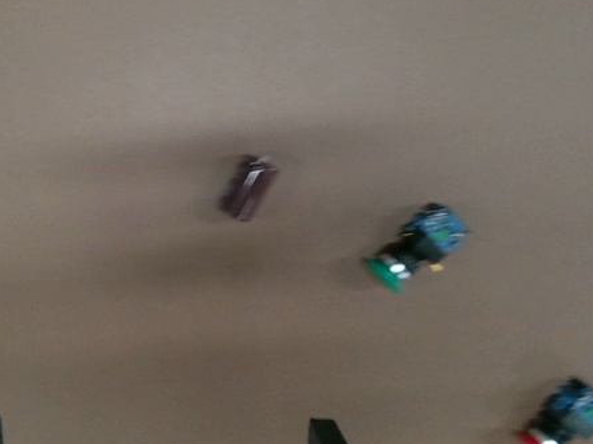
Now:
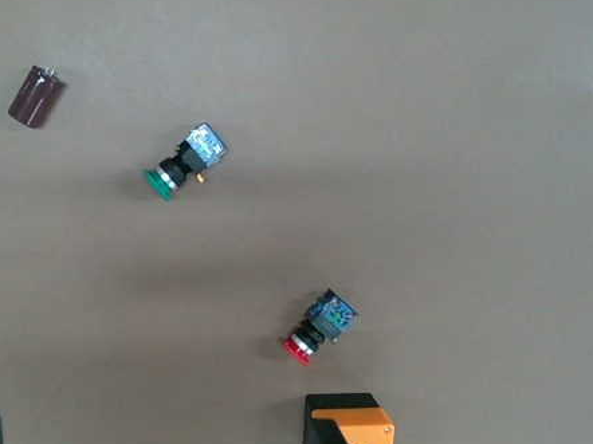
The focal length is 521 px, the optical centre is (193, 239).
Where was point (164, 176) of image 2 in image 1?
[395, 267]
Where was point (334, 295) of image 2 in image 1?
[584, 386]
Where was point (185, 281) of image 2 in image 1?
[405, 372]
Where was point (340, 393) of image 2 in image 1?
out of view
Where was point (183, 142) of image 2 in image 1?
[413, 228]
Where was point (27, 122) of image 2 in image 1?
[238, 215]
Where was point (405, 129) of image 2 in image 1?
out of view
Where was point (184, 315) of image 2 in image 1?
[402, 409]
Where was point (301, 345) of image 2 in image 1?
[546, 443]
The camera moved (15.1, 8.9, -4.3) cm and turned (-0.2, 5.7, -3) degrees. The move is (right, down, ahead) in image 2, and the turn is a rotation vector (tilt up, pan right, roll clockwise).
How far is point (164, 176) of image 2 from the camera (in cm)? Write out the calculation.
Same point in image 1: (395, 267)
Lens distortion: small
Without the rotation = (395, 267) rotated by (0.2, -5.7, 3) degrees = (336, 273)
Shift in x = 336 − 164 = 172 px
Pixels from centre = 336 − 193 = 143 px
Depth = (focal length × move right − pixels from centre × move ahead) / shift = (521 × 15.1 − 143 × (-4.3)) / 172 = (7867.1 − (-614.9)) / 172 = 8482 / 172 = 49.3 cm
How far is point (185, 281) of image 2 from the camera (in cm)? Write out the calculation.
Same point in image 1: (405, 372)
Lens distortion: small
Without the rotation = (405, 372) rotated by (0.2, -5.7, 3) degrees = (340, 375)
Shift in x = 340 − 185 = 155 px
Pixels from centre = 340 − 193 = 147 px
Depth = (focal length × move right − pixels from centre × move ahead) / shift = (521 × 15.1 − 147 × (-4.3)) / 155 = (7867.1 − (-632.1)) / 155 = 8499.2 / 155 = 54.8 cm
